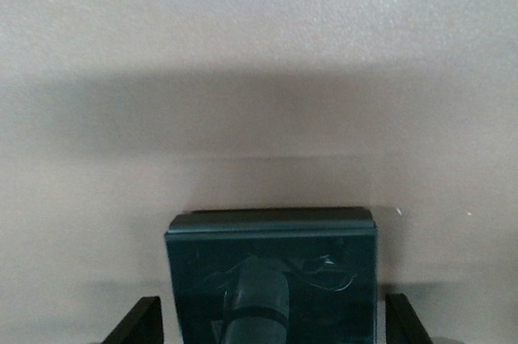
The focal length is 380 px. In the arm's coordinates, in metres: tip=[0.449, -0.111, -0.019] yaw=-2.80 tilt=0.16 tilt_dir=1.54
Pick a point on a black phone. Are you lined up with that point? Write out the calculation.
Black phone: at (277, 292)
Where the gripper would land: (274, 302)
Offset right in the image: about 0.005 m
Offset up in the image: about 0.024 m
Image right, in the arm's axes = (cos(yaw), sin(yaw)) = (cos(-2.80), sin(-2.80)) = (-0.942, -0.335)
Image up, in the arm's axes = (-sin(yaw), cos(yaw)) = (0.335, -0.942)
Move = offset right * image right + offset up * image up = 0.005 * (-0.942, -0.335) + 0.024 * (0.335, -0.942) = (0.003, -0.024) m
New position = tip + move = (0.449, -0.111) + (0.003, -0.024) = (0.452, -0.135) m
Length of the move = sqrt(0.003^2 + (-0.024)^2) = 0.024 m
Lined up (within 0.02 m)? 0.024 >= 0.02, so no
